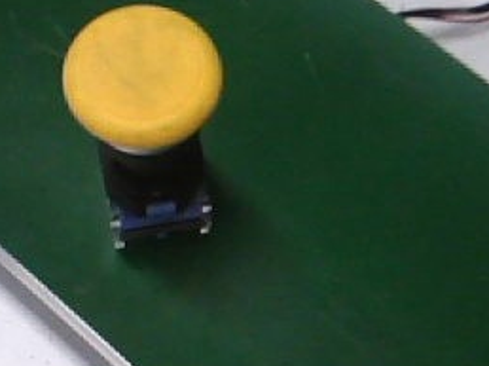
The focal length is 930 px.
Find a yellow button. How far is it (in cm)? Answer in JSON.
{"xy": [141, 69], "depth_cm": 21.3}
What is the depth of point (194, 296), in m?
0.276
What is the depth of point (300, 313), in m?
0.275
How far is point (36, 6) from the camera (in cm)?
30.9
